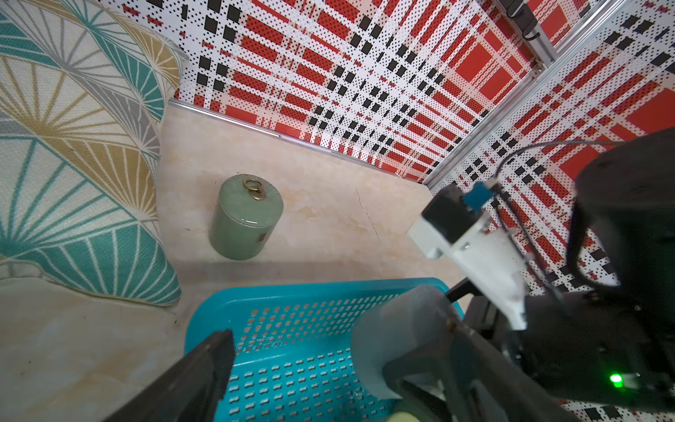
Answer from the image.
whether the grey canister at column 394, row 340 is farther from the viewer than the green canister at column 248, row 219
no

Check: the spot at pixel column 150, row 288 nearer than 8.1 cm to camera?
no

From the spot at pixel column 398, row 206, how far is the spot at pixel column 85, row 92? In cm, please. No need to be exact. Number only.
61

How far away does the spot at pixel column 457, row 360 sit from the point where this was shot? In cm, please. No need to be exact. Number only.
9

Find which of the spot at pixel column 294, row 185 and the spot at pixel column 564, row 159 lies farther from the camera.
spot at pixel column 564, row 159

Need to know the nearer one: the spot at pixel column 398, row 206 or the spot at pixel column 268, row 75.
spot at pixel column 268, row 75

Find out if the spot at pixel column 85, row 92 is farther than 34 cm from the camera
no

